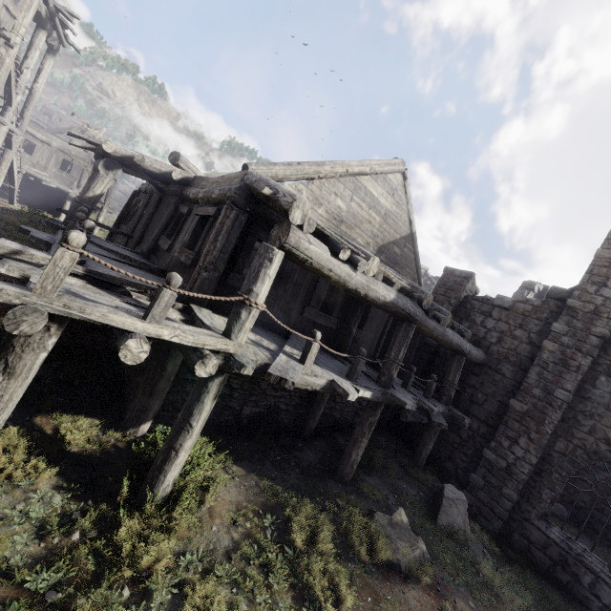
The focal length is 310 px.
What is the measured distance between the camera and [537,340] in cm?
1109

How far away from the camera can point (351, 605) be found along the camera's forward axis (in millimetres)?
4598

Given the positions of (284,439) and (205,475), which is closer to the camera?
(205,475)

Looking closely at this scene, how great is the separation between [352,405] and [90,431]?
8.03 meters

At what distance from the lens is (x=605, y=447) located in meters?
9.06

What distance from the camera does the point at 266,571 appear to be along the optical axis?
4.73m

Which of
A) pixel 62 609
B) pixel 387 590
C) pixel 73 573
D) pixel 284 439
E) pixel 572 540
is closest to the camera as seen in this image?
pixel 62 609

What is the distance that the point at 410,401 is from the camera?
758 cm

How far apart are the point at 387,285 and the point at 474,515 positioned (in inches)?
358

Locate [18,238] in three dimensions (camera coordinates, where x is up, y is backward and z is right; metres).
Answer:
(3.18, -14.45, -13.57)

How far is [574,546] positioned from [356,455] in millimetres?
7430

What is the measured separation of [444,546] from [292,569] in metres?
3.86

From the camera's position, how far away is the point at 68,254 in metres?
3.34

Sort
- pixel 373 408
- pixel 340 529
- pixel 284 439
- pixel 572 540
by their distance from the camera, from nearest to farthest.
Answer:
pixel 340 529
pixel 373 408
pixel 284 439
pixel 572 540

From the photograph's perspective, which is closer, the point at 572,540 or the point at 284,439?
the point at 284,439

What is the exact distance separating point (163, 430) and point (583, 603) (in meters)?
12.2

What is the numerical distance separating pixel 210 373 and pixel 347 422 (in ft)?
27.0

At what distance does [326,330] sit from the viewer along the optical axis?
9.14m

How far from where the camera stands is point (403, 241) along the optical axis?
1051cm

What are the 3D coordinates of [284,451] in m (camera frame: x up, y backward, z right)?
(-3.85, -8.08, -0.54)

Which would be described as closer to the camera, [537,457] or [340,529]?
[340,529]

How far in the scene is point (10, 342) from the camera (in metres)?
3.26

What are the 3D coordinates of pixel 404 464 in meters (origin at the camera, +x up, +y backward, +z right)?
(-5.42, -10.41, 3.37)
